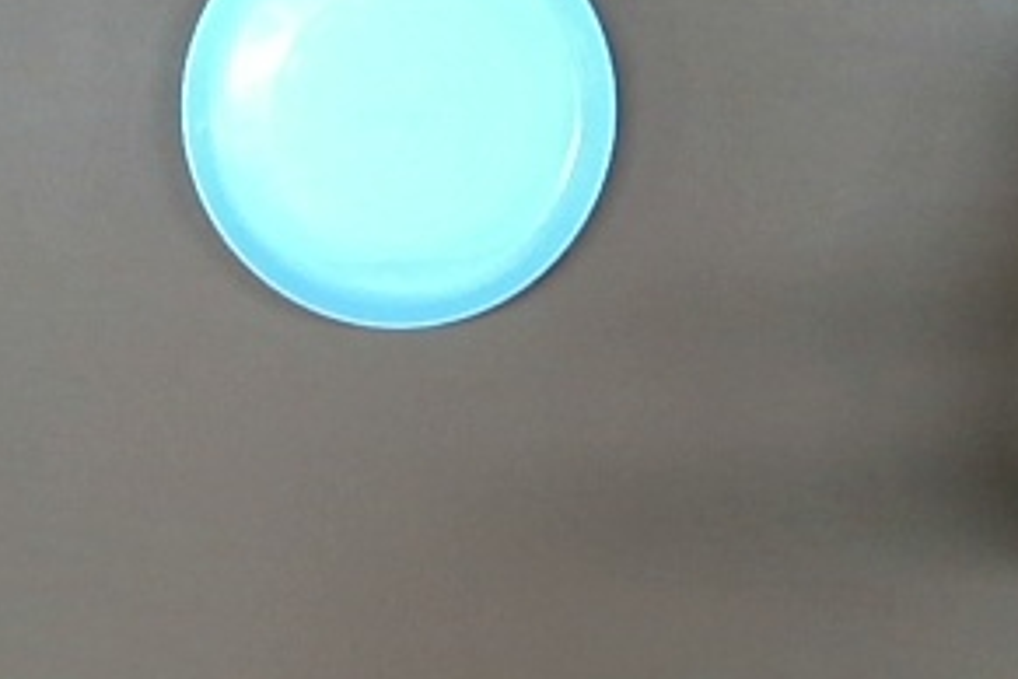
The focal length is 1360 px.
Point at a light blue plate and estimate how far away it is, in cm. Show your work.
Location: (400, 68)
Edges: (183, 108), (613, 108)
Size in the image = 613 - 183 = 430 px
Actual size ~ 18.6 cm
Distance from the camera = focal length * actual size / size in the image = 1360 * 18.6 / 430 = 58.8 cm
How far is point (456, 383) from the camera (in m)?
0.622
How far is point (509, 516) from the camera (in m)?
0.632
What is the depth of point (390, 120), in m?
0.596
